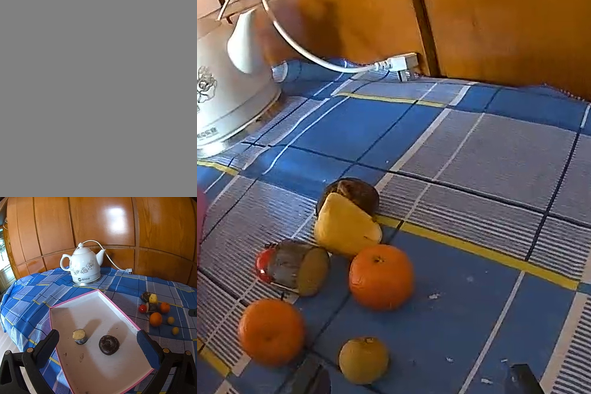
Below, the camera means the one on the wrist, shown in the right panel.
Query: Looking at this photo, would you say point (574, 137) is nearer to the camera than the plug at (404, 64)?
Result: Yep.
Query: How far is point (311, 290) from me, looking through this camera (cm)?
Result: From where the picture was taken, point (311, 290) is about 22.7 cm away.
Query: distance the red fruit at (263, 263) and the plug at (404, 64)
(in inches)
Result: From the red fruit at (263, 263) to the plug at (404, 64) it is 11.8 in.
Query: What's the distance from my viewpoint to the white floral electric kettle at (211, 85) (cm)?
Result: In this image, the depth of the white floral electric kettle at (211, 85) is roughly 38.9 cm.
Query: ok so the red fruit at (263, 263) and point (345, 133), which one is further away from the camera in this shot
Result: Seen from the camera, of the red fruit at (263, 263) and point (345, 133) the further one is point (345, 133).
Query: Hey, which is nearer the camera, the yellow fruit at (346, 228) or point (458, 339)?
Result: Of the yellow fruit at (346, 228) and point (458, 339), nearest the camera position is point (458, 339).
